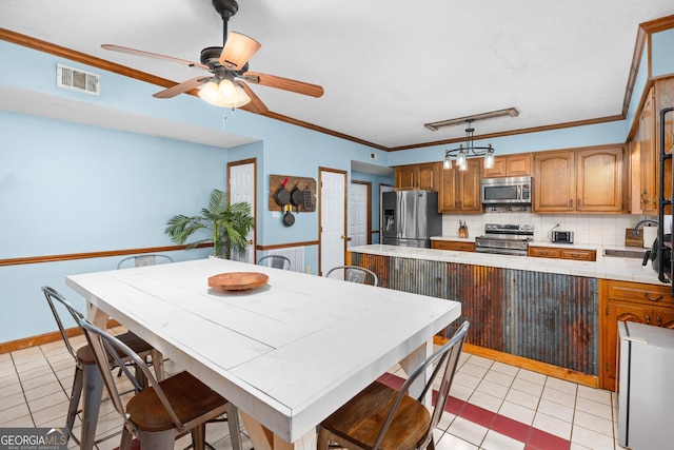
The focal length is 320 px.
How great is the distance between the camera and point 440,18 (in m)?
2.07

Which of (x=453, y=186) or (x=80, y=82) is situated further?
(x=453, y=186)

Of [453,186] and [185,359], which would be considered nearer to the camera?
[185,359]

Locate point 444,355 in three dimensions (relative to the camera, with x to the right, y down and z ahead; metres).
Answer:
(0.35, 0.42, 1.05)

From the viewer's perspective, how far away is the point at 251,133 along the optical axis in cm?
393

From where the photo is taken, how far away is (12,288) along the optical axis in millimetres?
3020

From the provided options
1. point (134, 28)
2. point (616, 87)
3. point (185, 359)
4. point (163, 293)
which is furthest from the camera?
point (616, 87)

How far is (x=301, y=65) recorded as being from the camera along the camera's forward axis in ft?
8.86

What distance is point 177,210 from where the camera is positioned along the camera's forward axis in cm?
412

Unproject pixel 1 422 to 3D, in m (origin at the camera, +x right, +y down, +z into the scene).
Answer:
(-2.06, 1.21, 1.98)

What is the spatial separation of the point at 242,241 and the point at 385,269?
5.85 feet

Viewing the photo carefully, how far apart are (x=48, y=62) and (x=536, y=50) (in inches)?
147

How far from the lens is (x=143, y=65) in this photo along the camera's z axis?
2764 millimetres

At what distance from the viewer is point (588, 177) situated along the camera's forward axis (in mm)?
4324

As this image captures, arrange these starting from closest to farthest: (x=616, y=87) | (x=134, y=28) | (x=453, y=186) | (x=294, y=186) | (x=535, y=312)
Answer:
(x=134, y=28), (x=535, y=312), (x=616, y=87), (x=294, y=186), (x=453, y=186)

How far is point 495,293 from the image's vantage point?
9.16ft

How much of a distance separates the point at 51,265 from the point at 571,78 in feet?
17.4

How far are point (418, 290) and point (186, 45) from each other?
9.50 feet

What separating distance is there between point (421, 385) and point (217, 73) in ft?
6.50

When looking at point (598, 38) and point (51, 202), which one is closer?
point (598, 38)

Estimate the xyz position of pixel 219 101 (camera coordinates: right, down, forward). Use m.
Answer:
(-0.72, -0.75, 1.97)

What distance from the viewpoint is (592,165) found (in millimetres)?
4293

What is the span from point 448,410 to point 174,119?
11.4ft
